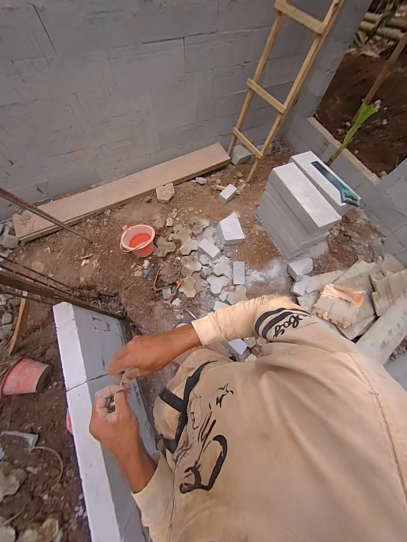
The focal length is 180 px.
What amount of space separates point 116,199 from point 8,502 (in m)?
2.449

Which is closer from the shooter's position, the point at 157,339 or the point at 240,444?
the point at 240,444

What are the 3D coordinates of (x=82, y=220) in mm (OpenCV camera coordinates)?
(-1257, -523, 1885)

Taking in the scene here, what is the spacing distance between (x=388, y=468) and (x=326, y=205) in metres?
1.428

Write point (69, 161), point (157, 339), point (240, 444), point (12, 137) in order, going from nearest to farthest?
point (240, 444) → point (157, 339) → point (12, 137) → point (69, 161)

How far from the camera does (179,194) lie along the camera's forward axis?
2002 millimetres

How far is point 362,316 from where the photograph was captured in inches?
59.22

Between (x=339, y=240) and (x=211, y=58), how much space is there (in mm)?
2075

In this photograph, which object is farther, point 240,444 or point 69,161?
point 69,161

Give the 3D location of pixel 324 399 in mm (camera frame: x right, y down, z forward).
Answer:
(104, 111, 156)

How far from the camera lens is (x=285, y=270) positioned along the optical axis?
65.76 inches

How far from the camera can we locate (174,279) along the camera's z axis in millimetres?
1552

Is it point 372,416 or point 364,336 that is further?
point 364,336

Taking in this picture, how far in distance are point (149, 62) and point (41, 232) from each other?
1780 millimetres

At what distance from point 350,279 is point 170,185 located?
6.612 ft

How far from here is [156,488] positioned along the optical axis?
321 millimetres

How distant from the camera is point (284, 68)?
59.46 inches

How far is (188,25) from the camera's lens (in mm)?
1346

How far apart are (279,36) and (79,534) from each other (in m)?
3.782

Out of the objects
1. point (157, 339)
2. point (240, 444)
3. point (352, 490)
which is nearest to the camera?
point (352, 490)

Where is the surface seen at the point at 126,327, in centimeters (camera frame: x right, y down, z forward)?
(-71.9, 53.2, 169.4)

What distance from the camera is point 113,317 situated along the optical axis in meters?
1.531

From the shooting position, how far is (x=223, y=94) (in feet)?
5.968
